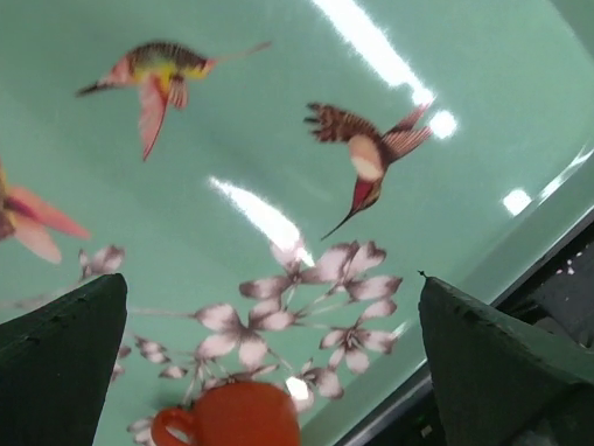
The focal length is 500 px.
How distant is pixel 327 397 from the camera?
29.4cm

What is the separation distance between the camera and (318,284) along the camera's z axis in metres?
0.262

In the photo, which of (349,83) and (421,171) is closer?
(349,83)

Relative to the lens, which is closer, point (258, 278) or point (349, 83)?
point (349, 83)

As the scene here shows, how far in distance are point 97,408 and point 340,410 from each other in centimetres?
19.4

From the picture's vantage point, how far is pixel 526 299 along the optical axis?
294 mm

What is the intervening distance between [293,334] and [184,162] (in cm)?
11.0

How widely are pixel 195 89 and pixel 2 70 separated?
78 mm

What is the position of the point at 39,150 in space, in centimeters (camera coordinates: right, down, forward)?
(-11.2, -3.2, 21.3)

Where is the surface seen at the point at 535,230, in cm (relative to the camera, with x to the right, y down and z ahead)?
(12.3, 0.4, 26.3)

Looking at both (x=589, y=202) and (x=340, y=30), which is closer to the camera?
(x=340, y=30)

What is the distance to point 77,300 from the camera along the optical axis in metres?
0.117

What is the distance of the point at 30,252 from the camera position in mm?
230

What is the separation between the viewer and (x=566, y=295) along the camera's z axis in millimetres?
294

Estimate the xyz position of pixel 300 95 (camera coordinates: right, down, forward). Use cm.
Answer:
(0.1, -5.7, 22.3)

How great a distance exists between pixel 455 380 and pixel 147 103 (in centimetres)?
16.5

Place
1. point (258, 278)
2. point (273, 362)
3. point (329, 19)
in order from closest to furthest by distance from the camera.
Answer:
point (329, 19)
point (258, 278)
point (273, 362)

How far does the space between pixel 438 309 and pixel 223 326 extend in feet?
0.505

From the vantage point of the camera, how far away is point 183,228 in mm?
238

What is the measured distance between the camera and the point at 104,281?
0.440 ft

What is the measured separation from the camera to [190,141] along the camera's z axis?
22.3 centimetres

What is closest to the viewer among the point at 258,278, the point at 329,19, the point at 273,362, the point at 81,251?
the point at 329,19

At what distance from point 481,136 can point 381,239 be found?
7.0 centimetres
